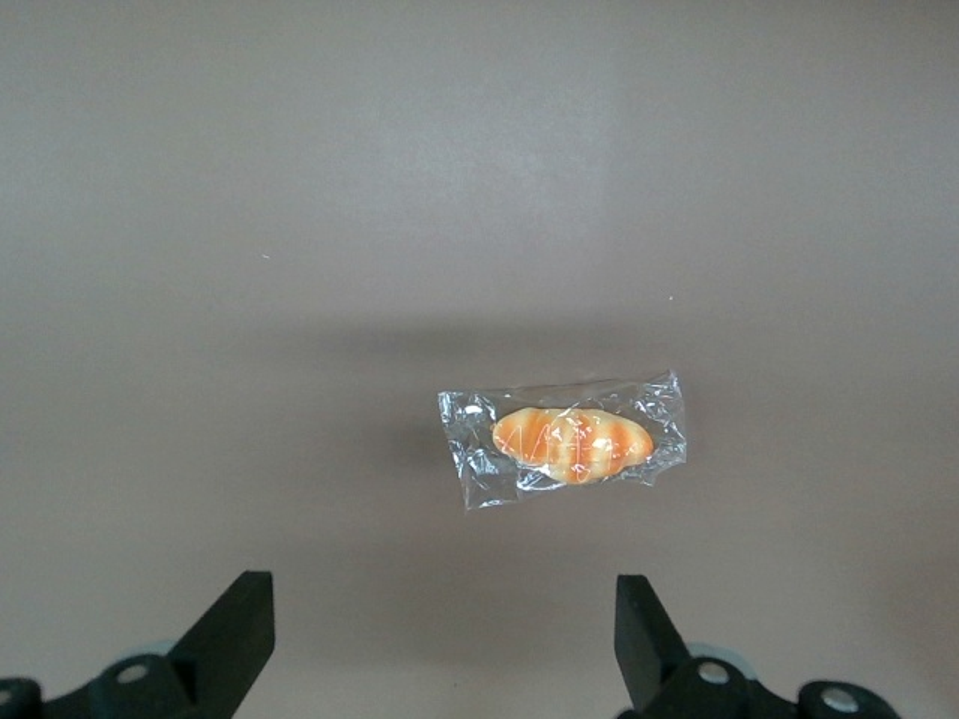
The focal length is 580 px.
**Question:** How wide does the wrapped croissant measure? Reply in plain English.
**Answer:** That'd be about 8.1 cm.

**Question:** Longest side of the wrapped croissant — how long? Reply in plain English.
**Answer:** Approximately 20.2 cm.

